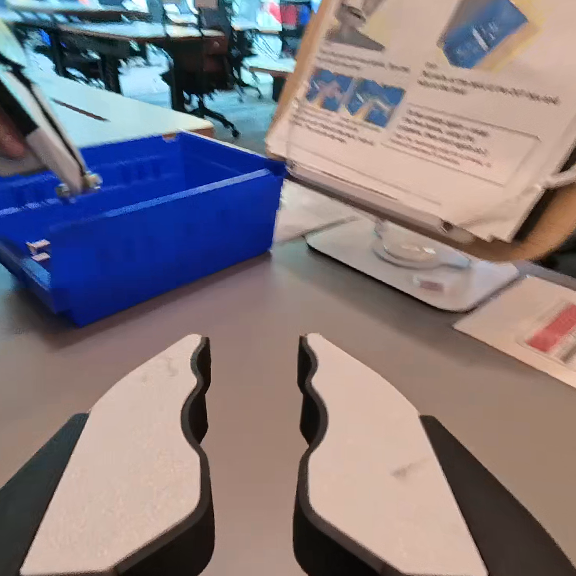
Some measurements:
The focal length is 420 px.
The spot at (147,245) — depth, in cm?
40.1
How far is the spot at (213,359) to the spot at (383,513), in cm?
31.0
What's the camera's distance to the spot at (521,144), in cm?
37.0
The spot at (59,530) — depth, in cm?
5.9
What depth does the camera see the spot at (383,513) at, in cm?
6.7
Estimate how far the spot at (381,307) lies from the spot at (521,144) in the physical scene. (in cm)
17.8
